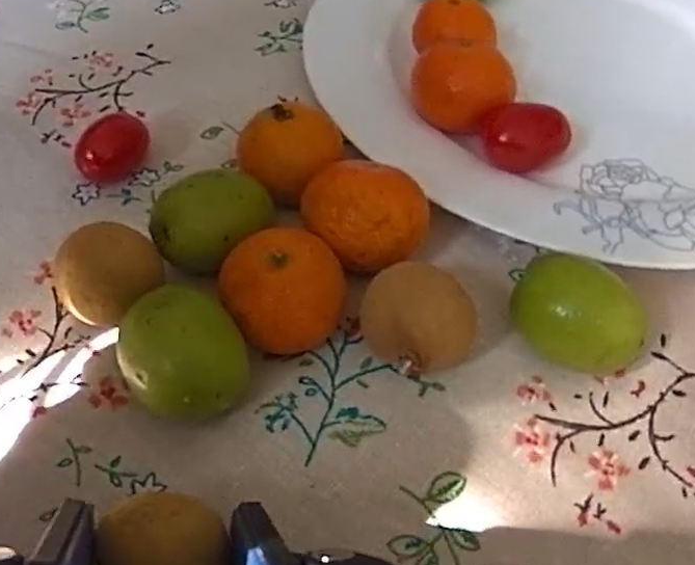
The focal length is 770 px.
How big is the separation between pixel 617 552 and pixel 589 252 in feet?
0.26

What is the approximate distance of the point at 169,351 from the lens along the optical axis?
17.1 cm

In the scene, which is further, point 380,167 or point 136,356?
point 380,167

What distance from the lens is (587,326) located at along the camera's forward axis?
18.6cm

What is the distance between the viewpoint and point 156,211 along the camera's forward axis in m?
0.20

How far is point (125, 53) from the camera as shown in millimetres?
278

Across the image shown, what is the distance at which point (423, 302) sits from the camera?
0.18 metres

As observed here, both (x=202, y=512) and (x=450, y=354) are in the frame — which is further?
(x=450, y=354)

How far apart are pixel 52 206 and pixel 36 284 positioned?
0.105 ft

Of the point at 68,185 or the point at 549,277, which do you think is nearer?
the point at 549,277

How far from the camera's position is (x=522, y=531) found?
17.3 cm

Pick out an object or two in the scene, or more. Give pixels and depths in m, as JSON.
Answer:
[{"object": "loose tomato", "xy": [109, 148], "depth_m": 0.229}, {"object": "flowered table", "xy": [689, 473], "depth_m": 0.184}, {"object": "red tomato", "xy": [525, 137], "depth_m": 0.227}, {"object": "yellowish-brown kiwi", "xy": [161, 558], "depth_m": 0.122}, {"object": "white plate", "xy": [689, 78], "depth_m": 0.276}]

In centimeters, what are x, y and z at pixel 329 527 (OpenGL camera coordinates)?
(-0.3, -5.5, -17.1)

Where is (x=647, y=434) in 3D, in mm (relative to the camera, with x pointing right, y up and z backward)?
(80, -37, -190)

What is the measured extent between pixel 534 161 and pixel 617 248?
0.04 metres

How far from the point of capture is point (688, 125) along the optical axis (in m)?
0.26

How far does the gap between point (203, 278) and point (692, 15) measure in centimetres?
24.1

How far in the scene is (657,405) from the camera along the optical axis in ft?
0.64
